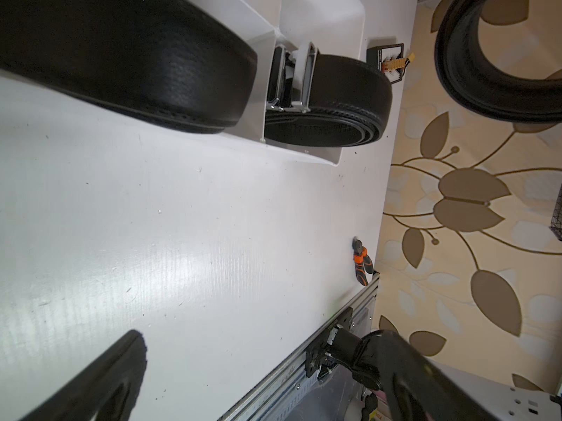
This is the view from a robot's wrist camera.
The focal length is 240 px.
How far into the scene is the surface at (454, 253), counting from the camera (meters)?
0.659 m

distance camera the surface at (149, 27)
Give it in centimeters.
6.7 cm

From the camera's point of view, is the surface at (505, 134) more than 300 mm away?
Yes

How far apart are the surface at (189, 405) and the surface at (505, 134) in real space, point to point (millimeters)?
781 mm

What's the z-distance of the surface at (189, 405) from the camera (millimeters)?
272 mm

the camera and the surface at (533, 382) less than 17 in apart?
No

